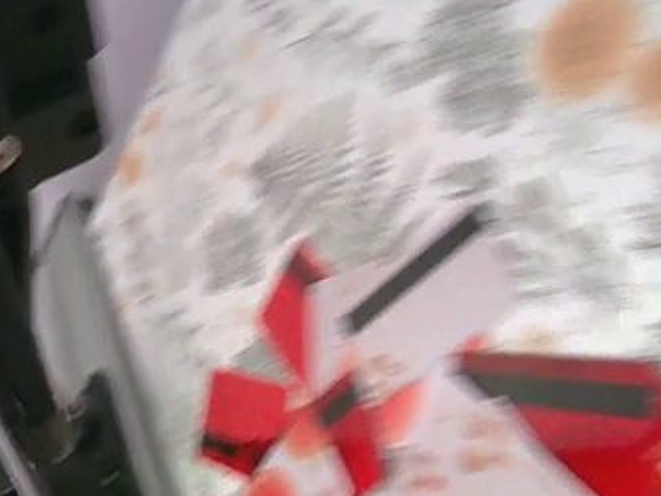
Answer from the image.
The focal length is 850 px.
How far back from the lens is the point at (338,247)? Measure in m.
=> 0.420 m
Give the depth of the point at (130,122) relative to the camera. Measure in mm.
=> 710 mm
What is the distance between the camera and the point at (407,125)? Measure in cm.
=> 39.9 cm
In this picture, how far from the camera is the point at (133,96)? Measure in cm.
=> 70.6 cm
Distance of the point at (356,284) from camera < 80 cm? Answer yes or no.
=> Yes
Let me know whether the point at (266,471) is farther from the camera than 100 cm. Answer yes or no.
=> No
